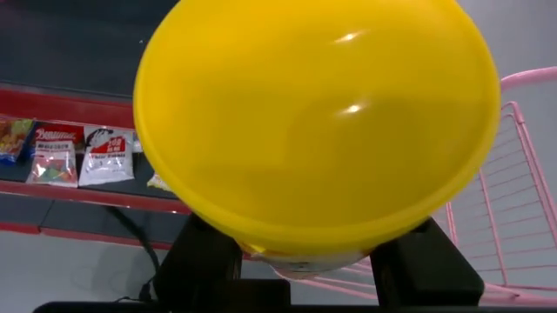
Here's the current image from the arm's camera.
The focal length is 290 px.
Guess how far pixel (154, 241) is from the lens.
1.075 m.
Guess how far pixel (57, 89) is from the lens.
0.364 m.
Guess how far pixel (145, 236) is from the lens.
1.080 m.
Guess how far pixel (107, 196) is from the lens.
0.743 m.
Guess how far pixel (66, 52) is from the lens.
0.394 m.
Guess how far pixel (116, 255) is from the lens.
1.088 m.
